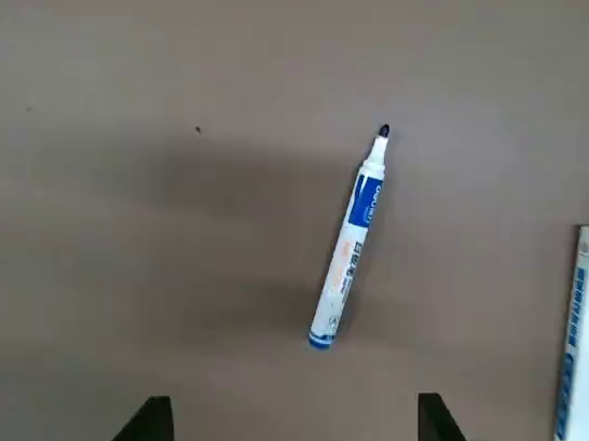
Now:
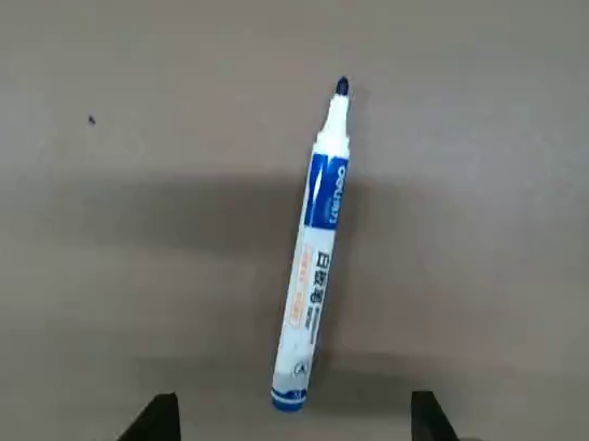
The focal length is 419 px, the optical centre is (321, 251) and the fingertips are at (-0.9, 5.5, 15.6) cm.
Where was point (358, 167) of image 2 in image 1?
[389, 187]
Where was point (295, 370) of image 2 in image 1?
[329, 321]
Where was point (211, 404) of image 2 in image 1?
[263, 340]
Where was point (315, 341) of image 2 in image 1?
[346, 300]
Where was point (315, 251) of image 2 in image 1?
[353, 241]
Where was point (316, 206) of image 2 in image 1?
[358, 211]
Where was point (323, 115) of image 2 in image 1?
[368, 149]
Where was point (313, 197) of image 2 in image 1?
[356, 204]
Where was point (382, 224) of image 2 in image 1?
[400, 227]
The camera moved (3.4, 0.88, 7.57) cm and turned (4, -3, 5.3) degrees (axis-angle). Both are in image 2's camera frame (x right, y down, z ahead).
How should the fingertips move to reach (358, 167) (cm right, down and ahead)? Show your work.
Same point in image 1: (389, 187)
Lens distortion: small
Without the rotation = (389, 187) rotated by (-4, 3, -5.3) degrees = (406, 209)
Parallax in x = 406 − 358 = 48 px
Pixels from centre = 406 − 321 = 85 px
Depth = (focal length × move right − pixels from centre × move ahead) ÷ parallax = (419 × 3.4 − 85 × 7.57) ÷ 48 = (1424.6 − 643.45) ÷ 48 = 781.15 ÷ 48 = 16.3 cm
Right of the camera = (x − centre x) × depth ÷ focal length = (358 − 321) × 16.3 ÷ 419 = 1.4 cm
Down from the camera = (y − centre y) × depth ÷ focal length = (167 − 251) × 16.3 ÷ 419 = -3.3 cm
Offset = (right, down, depth) − fingertips = (1.4, -3.3, 16.3) − (-0.9, 5.5, 15.6) = (2.3, -8.8, 0.7) cm
If I closed now, would that point be between the fingertips? no
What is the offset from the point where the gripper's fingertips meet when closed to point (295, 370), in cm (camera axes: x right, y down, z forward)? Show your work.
Same point in image 1: (329, 321)
Lens distortion: small
Without the rotation = (329, 321) rotated by (-4, 3, -5.3) degrees = (359, 350)
Parallax in x = 359 − 295 = 64 px
Pixels from centre = 359 − 321 = 38 px
Depth = (focal length × move right − pixels from centre × move ahead) ÷ parallax = (419 × 3.4 − 38 × 7.57) ÷ 64 = (1424.6 − 287.66) ÷ 64 = 1136.94 ÷ 64 = 17.8 cm
Right of the camera = (x − centre x) × depth ÷ focal length = (295 − 321) × 17.8 ÷ 419 = -1.1 cm
Down from the camera = (y − centre y) × depth ÷ focal length = (370 − 251) × 17.8 ÷ 419 = 5.1 cm
Offset = (right, down, depth) − fingertips = (-1.1, 5.1, 17.8) − (-0.9, 5.5, 15.6) = (-0.2, -0.4, 2.2) cm
If I closed now, would that point be between the fingertips? no
